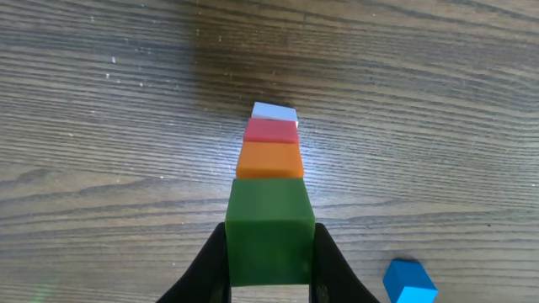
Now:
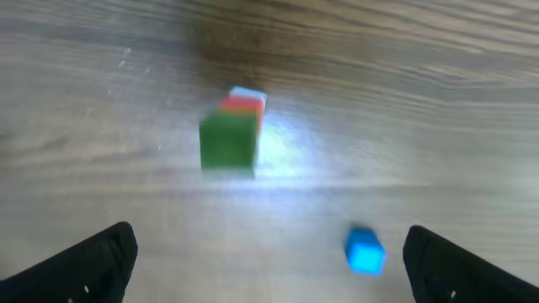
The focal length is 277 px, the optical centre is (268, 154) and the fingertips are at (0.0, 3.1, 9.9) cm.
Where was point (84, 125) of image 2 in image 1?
[65, 153]
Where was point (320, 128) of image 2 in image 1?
[360, 148]
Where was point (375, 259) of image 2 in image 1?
[423, 295]
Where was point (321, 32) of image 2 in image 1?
[367, 28]
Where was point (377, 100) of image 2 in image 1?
[435, 113]
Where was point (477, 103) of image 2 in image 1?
out of view
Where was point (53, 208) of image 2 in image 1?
[39, 248]
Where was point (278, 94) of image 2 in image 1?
[309, 108]
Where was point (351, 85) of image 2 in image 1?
[403, 95]
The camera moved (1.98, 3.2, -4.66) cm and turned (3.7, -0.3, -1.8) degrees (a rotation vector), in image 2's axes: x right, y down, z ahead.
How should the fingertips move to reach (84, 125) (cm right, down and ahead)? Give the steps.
Match in image 1: (65, 153)
Lens distortion: small
With the camera's turn undone = (65, 153) rotated by (-3.7, 0.3, 1.8) degrees = (67, 165)
Shift in y = 165 - 125 = 40 px
Pixels from centre = 165 - 154 = 11 px
Depth = (focal length * move down - pixels from centre * move ahead) / shift = (277 * 3.2 - 11 * (-4.66)) / 40 = (886.4 - (-51.26)) / 40 = 937.66 / 40 = 23.4 cm
Right of the camera: about -15.7 cm
Down from the camera: about -2.4 cm
From the fingertips = (right, down, depth) - fingertips = (-15.7, -2.4, 23.4) - (0.0, 3.1, 9.9) = (-15.7, -5.5, 13.5) cm
If I closed now, would that point be between the fingertips? no
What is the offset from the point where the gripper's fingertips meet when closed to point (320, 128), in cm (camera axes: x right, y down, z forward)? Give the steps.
Match in image 1: (360, 148)
Lens distortion: small
With the camera's turn undone = (360, 148) rotated by (-3.7, 0.3, 1.8) degrees = (362, 169)
Shift in x = 362 - 320 = 42 px
Pixels from centre = 362 - 268 = 94 px
Depth = (focal length * move right - pixels from centre * move ahead) / shift = (277 * 1.98 - 94 * (-4.66)) / 42 = (548.46 - (-438.04)) / 42 = 986.5 / 42 = 23.5 cm
Right of the camera = (x - centre x) * depth / focal length = (320 - 268) * 23.5 / 277 = 4.4 cm
Down from the camera = (y - centre y) * depth / focal length = (128 - 154) * 23.5 / 277 = -2.2 cm
From the fingertips = (right, down, depth) - fingertips = (4.4, -2.2, 23.5) - (0.0, 3.1, 9.9) = (4.4, -5.3, 13.6) cm
If I closed now, would that point be between the fingertips? no
